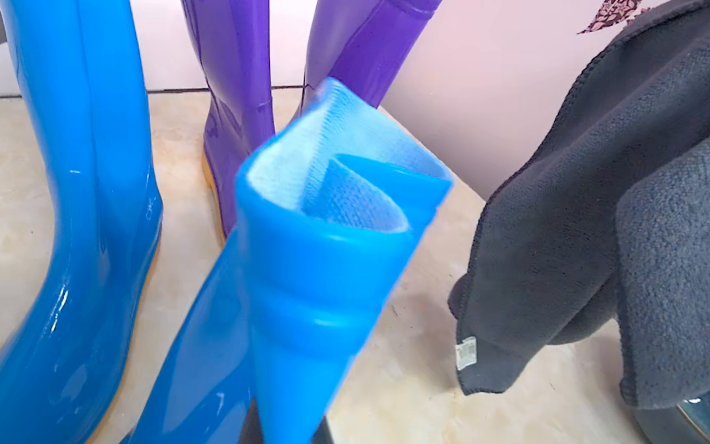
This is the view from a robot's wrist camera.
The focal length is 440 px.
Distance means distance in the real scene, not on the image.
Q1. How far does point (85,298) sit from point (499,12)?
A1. 71.8 centimeters

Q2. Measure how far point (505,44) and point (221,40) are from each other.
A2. 53.2 centimeters

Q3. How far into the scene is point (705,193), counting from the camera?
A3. 21.0 centimeters

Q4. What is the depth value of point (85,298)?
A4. 27.6 centimeters

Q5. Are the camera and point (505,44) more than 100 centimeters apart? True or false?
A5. false

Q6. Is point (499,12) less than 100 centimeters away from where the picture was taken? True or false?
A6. true

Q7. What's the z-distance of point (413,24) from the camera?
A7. 38.3 centimeters

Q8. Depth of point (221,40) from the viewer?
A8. 35.9 centimeters

